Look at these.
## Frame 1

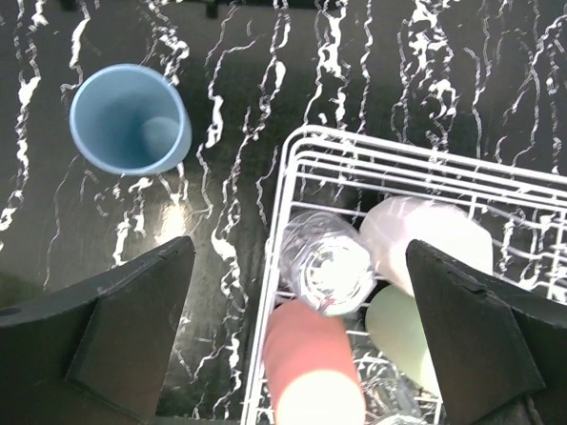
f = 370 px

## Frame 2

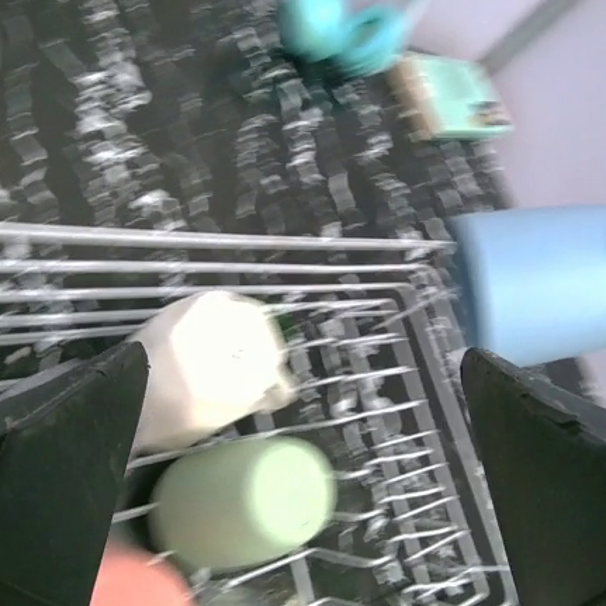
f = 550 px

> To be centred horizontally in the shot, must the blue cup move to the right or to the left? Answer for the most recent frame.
left
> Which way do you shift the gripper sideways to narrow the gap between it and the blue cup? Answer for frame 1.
left
